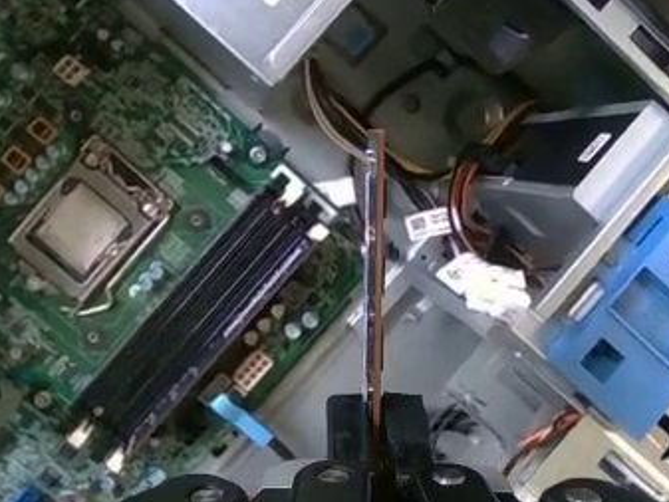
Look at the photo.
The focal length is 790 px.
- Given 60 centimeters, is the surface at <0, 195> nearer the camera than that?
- Yep.
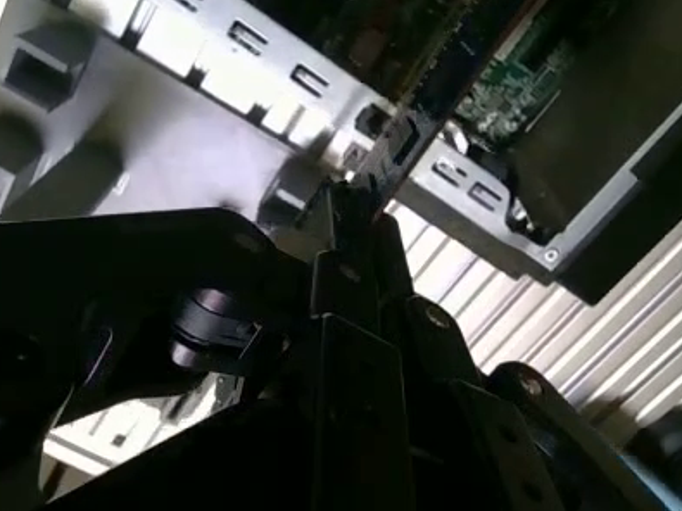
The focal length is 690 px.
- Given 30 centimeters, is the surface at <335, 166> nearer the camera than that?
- Nope.
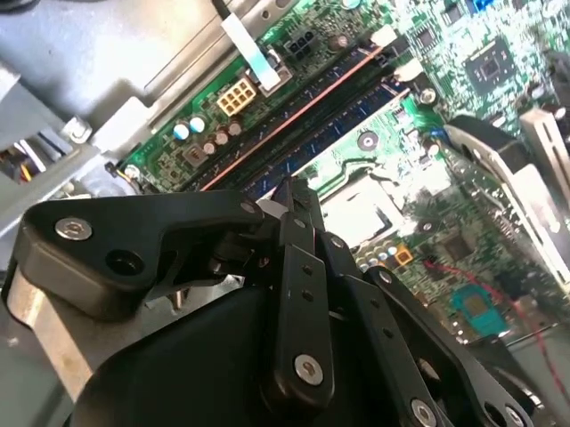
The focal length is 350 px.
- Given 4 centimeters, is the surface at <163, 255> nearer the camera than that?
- Nope.
